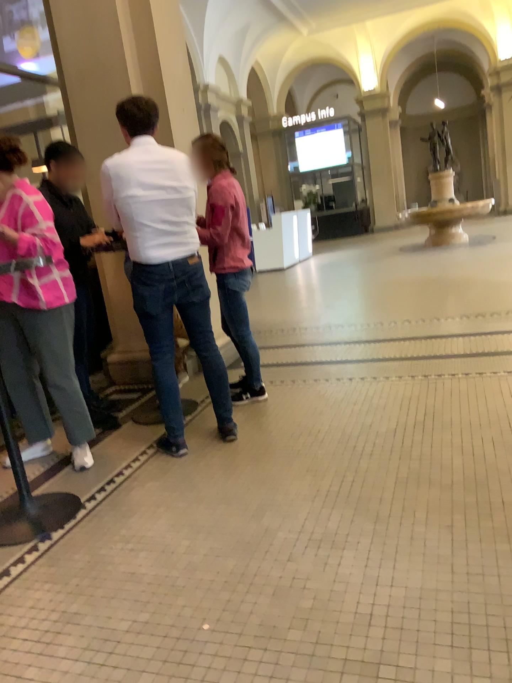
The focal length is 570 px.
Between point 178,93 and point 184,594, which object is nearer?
point 184,594

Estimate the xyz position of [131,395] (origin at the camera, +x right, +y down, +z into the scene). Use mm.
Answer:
(-902, 395, 4051)

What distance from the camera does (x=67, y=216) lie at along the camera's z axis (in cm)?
336

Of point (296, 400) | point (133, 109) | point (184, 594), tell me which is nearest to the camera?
point (184, 594)

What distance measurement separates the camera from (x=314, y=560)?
6.24 ft

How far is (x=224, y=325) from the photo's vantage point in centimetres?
355

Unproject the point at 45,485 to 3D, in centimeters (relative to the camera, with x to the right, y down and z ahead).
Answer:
(-104, 72, 280)

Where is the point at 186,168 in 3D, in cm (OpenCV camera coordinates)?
(-35, -85, 282)

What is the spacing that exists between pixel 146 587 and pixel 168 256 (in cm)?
154

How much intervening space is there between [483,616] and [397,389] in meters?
1.96

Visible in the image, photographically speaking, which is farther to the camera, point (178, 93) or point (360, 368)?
point (178, 93)

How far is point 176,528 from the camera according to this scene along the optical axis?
2238 millimetres

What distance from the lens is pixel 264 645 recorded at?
156 centimetres

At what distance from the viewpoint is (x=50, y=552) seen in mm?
2195

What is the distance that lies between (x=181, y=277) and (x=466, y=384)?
1.80 meters

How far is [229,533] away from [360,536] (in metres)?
0.49

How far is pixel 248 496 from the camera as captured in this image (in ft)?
7.93

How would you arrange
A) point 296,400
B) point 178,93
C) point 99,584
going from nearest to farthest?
point 99,584 < point 296,400 < point 178,93

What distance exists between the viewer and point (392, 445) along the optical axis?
2.69 m

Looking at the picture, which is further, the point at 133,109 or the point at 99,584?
the point at 133,109

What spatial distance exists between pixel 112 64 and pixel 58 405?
8.69 ft

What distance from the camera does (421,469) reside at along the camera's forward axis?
2412 mm

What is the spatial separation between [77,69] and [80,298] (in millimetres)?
1695
